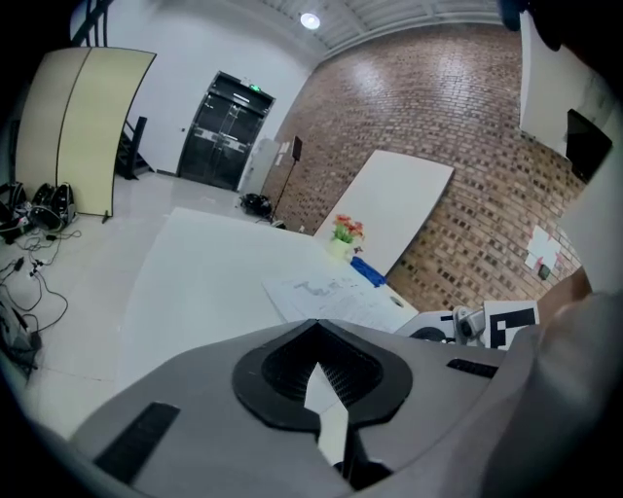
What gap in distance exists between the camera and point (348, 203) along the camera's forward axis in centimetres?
149.5

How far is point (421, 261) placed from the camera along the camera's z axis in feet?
3.65

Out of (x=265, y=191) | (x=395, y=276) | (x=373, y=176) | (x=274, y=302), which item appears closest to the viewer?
(x=274, y=302)

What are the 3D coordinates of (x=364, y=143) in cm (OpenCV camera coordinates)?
(65.2, -138.0, 164.7)

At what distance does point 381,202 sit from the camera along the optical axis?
1.26 m

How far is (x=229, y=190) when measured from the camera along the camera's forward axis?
14.158 feet

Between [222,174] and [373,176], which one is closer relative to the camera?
[373,176]

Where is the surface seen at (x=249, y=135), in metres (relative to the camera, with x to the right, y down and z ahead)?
(-2.049, -3.536, 3.738)

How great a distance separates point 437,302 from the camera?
0.97 meters

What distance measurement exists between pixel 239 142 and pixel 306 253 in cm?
511.4

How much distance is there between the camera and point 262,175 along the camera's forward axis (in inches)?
149.79

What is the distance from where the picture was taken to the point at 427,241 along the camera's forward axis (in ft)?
3.58

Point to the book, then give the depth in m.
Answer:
(337,298), 0.379 m

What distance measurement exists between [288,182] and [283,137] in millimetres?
1897

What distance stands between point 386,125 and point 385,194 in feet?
3.50

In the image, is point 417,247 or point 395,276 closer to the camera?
point 417,247

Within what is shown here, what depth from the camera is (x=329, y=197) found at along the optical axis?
6.593 ft

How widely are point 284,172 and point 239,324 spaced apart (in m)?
3.52
